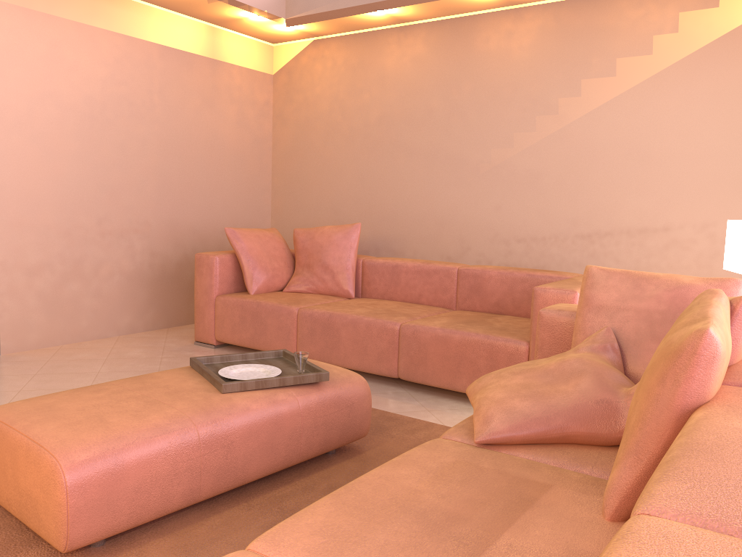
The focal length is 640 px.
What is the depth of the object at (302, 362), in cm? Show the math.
Edge pixels: (301, 351), (301, 373)
Real size ≈ 8.5 cm
Apparent size = 373 - 351 = 22 px
Depth = focal length × real size / apparent size = 640 × 8.5 / 22 = 247.3 cm
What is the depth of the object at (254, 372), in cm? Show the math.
Edge pixels: (218, 372), (281, 372)
Real size ≈ 24.5 cm
Apparent size = 281 - 218 = 63 px
Depth = focal length × real size / apparent size = 640 × 24.5 / 63 = 248.9 cm
